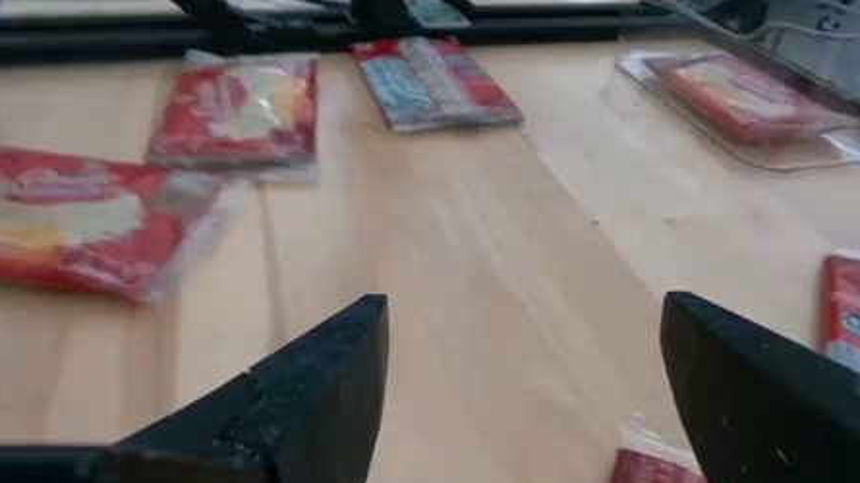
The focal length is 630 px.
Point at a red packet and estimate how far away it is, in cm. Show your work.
Position in the image: (242, 101)
Opposite edges: (163, 113), (315, 113)
Size in the image = 315 - 163 = 152 px
Physical size ≈ 10.1 cm
Depth = focal length · physical size / size in the image = 630 · 10.1 / 152 = 41.9 cm
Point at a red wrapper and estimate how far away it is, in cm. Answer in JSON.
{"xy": [16, 215], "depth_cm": 31.4}
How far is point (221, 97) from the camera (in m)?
0.442
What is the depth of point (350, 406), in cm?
8.2
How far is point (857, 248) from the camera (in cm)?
37.8
